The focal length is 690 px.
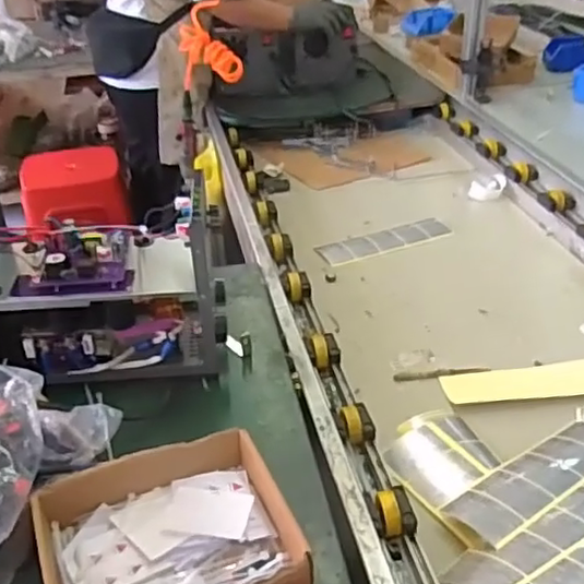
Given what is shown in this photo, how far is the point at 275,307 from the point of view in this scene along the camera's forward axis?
102.0cm

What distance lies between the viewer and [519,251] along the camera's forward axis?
1.32 meters

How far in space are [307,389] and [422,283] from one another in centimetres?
45.8

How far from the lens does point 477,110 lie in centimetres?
183.4

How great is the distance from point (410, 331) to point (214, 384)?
37.8cm

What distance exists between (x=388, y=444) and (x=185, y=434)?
10.43 inches

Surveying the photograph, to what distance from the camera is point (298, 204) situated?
1.53 m

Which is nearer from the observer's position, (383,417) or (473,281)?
(383,417)

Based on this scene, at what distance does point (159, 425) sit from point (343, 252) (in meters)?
0.65

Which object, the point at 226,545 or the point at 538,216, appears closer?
the point at 226,545

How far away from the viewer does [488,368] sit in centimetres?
101.6

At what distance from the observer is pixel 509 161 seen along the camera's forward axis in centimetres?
156.4

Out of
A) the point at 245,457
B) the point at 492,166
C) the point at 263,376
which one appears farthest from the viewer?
the point at 492,166

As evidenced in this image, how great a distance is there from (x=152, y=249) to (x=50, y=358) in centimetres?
18.8

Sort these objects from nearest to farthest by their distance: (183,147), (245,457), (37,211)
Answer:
1. (245,457)
2. (183,147)
3. (37,211)

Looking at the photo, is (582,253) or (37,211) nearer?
(582,253)

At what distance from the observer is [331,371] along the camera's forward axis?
3.154 ft

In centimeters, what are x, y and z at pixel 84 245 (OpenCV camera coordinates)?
(-25.1, -5.6, 84.0)

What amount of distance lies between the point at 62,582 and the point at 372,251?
0.90m

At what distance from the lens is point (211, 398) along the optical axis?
2.741 feet

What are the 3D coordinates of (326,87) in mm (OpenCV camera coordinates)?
(99, -576, 2004)

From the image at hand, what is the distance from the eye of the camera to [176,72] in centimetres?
188.4

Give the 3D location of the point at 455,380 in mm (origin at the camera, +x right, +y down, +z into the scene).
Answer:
(236, 128, 982)
